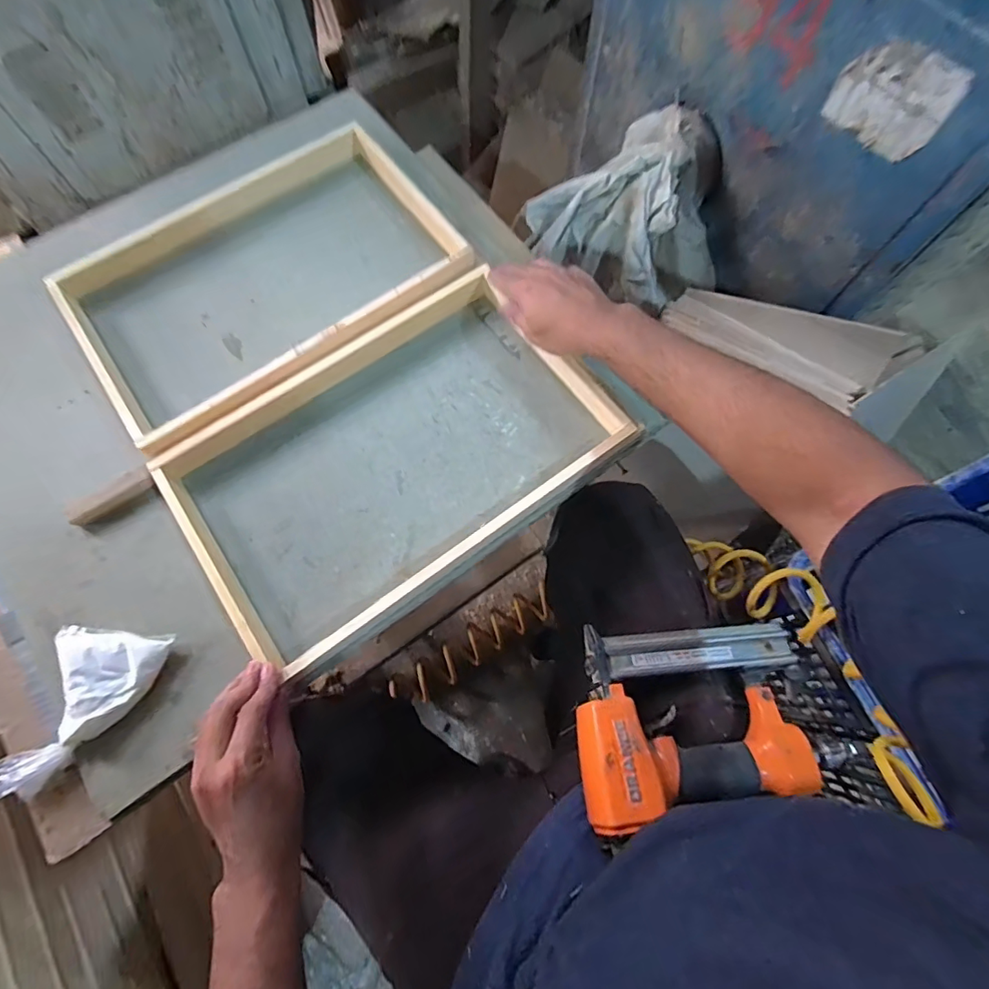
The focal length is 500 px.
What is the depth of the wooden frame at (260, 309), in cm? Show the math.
Edge pixels: (94, 372), (415, 184)
Actual size ≈ 40.8 cm
Apparent size = sqrt((415 - 94)^2 + (372 - 184)^2) = 372 px
Distance from the camera = focal length * actual size / apparent size = 500 * 40.8 / 372 = 54.8 cm
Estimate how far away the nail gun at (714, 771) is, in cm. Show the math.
Edge pixels: (577, 752), (817, 754)
Actual size ≈ 21.1 cm
Apparent size = sqrt((817 - 577)^2 + (754 - 752)^2) = 240 px
Distance from the camera = focal length * actual size / apparent size = 500 * 21.1 / 240 = 44.0 cm
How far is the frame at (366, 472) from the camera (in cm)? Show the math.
Edge pixels: (214, 593), (588, 370)
Actual size ≈ 41.5 cm
Apparent size = sqrt((588 - 214)^2 + (593 - 370)^2) = 435 px
Distance from the camera = focal length * actual size / apparent size = 500 * 41.5 / 435 = 47.7 cm
